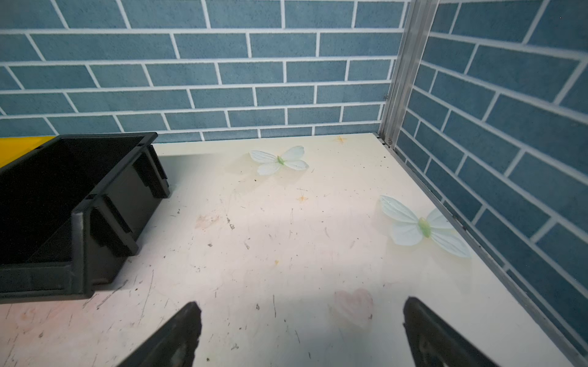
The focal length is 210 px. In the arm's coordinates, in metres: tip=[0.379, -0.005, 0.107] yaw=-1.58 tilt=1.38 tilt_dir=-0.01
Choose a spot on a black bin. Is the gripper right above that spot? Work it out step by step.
Black bin: pixel (74, 232)
Going straight down, the gripper lands: below the picture
Error right in the picture ≈ -0.183 m
Error up in the picture ≈ 0.073 m
Picture right, in the arm's axes = (cos(yaw), sin(yaw)) = (cos(-1.58), sin(-1.58)) = (-0.009, -1.000)
Picture up, in the arm's axes = (-sin(yaw), cos(yaw)) = (1.000, -0.009)
Move = error right * picture right + error up * picture up = -0.183 * (-0.009, -1.000) + 0.073 * (1.000, -0.009) = (0.075, 0.182) m
New position = tip + move = (0.379, -0.005) + (0.075, 0.182) = (0.454, 0.177) m
Distance to move = sqrt(0.075^2 + 0.182^2) = 0.197 m
Lined up (within 0.02 m)? 0.197 >= 0.02, so no
